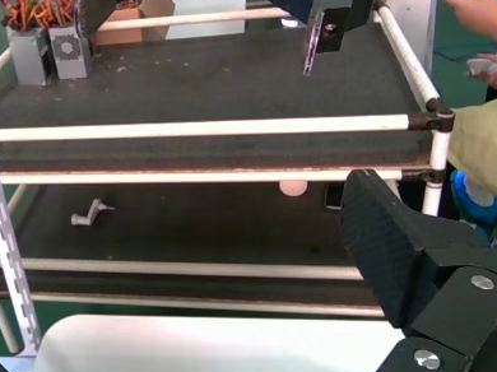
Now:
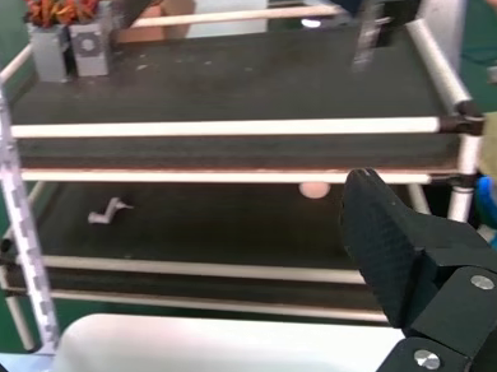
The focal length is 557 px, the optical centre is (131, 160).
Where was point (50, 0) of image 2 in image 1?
[28, 4]
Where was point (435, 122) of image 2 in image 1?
[406, 120]
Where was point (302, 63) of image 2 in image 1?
[279, 63]
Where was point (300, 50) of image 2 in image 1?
[275, 50]
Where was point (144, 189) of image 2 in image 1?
[125, 190]
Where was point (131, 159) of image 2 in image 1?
[111, 161]
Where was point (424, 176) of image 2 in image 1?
[398, 172]
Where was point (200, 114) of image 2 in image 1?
[179, 114]
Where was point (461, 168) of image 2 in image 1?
[433, 164]
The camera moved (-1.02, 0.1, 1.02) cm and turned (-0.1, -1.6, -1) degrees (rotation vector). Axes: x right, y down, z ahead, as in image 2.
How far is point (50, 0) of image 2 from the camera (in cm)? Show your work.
In image 1: (28, 4)
Lens distortion: small
Corrected for the turn = (28, 4) rotated by (0.1, 1.6, 1) degrees = (47, 2)
Parallax in x = 47 - 50 = -3 px, too small to triangulate
Depth by eye: about 152.6 cm
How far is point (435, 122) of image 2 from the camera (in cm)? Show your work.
In image 1: (406, 120)
Lens distortion: small
Corrected for the turn = (406, 120) rotated by (0.1, 1.6, 1) degrees = (426, 123)
Parallax in x = 426 - 435 = -9 px, too small to triangulate
Depth by eye: about 98.7 cm
